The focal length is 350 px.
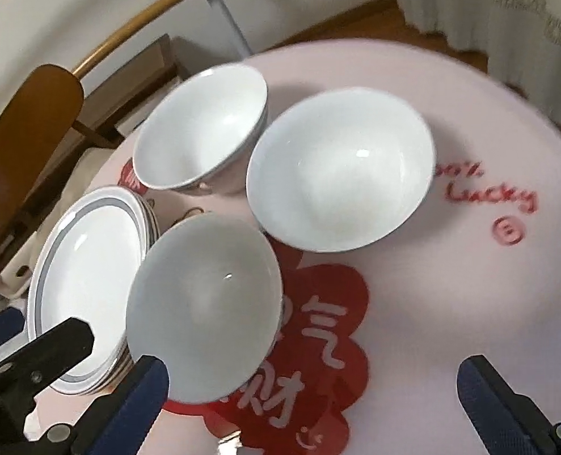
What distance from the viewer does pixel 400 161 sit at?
22.4 centimetres

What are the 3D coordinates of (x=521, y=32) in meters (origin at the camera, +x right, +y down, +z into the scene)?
(0.684, -0.607, 0.737)

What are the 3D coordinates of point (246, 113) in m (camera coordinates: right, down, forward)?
(-0.029, -0.096, 0.283)

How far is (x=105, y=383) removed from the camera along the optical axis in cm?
22.8

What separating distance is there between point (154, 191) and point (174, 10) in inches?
47.79

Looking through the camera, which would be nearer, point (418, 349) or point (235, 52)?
point (418, 349)

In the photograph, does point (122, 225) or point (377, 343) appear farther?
point (122, 225)

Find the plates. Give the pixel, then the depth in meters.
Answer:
(91,276), 0.316 meters

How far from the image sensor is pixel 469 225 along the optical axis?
0.673 feet

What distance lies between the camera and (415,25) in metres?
1.226

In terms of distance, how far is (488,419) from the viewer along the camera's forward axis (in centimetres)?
7.3

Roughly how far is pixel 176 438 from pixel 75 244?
23.0 centimetres

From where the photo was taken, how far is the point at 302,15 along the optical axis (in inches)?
54.13

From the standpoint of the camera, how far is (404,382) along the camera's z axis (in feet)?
0.622

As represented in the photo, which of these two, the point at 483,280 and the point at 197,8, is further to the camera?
the point at 197,8

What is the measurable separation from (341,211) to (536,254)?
0.138m

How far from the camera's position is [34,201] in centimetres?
116.7

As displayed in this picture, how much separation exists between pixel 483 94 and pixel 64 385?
1.444ft
